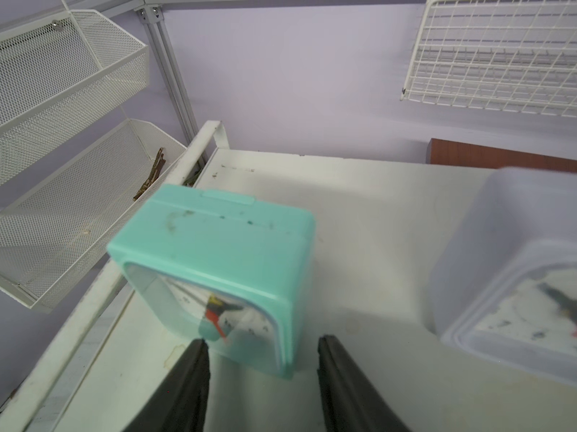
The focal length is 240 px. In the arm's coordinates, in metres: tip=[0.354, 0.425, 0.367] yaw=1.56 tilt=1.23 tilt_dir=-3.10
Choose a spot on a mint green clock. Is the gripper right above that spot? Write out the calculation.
Mint green clock: at (211, 253)
Going straight down, the gripper lands at: (263, 350)
Gap right in the picture ≈ -0.008 m
Gap up in the picture ≈ 0.010 m
Picture right, in the arm's axes = (cos(yaw), sin(yaw)) = (cos(1.56), sin(1.56)) = (0.011, 1.000)
Picture up, in the arm's axes = (-sin(yaw), cos(yaw)) = (-1.000, 0.011)
Move = gap right * picture right + gap up * picture up = -0.008 * (0.011, 1.000) + 0.010 * (-1.000, 0.011) = (-0.010, -0.008) m
New position = tip + move = (0.354, 0.425) + (-0.010, -0.008) = (0.344, 0.417) m
Length of the move = sqrt((-0.010)^2 + (-0.008)^2) = 0.013 m
Lined up (within 0.02 m)? 0.013 < 0.02, so yes
